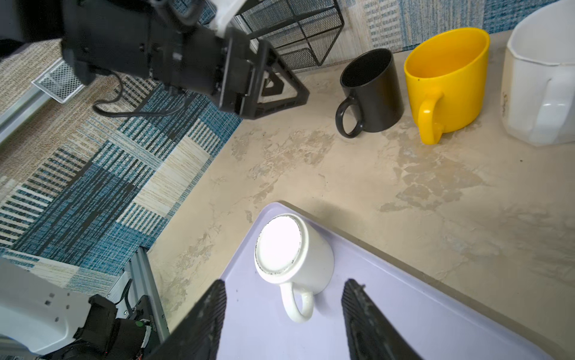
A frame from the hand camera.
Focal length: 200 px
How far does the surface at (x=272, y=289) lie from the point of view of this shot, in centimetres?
31.5 centimetres
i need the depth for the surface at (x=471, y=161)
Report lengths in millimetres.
254 millimetres
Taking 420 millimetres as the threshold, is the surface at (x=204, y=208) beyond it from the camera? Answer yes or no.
yes
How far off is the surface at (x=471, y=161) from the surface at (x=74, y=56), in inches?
16.1 inches
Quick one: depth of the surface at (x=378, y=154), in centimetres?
33.7 centimetres
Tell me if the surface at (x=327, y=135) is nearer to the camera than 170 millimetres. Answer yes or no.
no
